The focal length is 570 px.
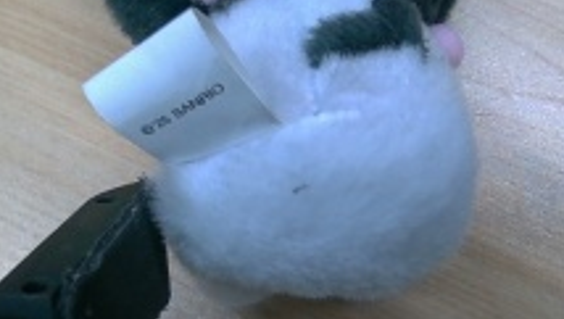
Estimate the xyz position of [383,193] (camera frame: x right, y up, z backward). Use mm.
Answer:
(14, -5, -76)

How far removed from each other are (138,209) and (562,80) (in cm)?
9.4

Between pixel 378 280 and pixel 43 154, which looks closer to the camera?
pixel 378 280

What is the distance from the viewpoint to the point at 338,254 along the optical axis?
0.08m

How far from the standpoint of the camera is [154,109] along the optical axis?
7.2 centimetres

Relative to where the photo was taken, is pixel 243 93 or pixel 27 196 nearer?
pixel 243 93

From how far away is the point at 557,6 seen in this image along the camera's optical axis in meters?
0.13

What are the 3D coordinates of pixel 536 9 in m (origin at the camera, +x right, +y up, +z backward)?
(0.058, 0.034, -0.128)

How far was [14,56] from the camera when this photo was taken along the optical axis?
146 millimetres

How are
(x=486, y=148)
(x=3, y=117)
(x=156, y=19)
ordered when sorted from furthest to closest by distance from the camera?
(x=3, y=117), (x=486, y=148), (x=156, y=19)

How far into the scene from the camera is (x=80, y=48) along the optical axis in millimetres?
144

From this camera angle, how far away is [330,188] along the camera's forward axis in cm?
7.5

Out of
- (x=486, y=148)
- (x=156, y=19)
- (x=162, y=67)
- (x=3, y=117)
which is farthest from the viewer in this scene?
(x=3, y=117)

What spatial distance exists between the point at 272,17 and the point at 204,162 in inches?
0.91

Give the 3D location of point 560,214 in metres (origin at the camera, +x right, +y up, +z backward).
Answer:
(0.059, -0.012, -0.116)

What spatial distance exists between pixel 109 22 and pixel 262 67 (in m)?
0.08

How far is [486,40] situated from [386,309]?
64 millimetres

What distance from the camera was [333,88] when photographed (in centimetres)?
7.7

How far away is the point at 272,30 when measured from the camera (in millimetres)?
82

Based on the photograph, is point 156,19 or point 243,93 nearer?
point 243,93

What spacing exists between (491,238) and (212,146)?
7.0 cm

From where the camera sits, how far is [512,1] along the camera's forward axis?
13.0 centimetres
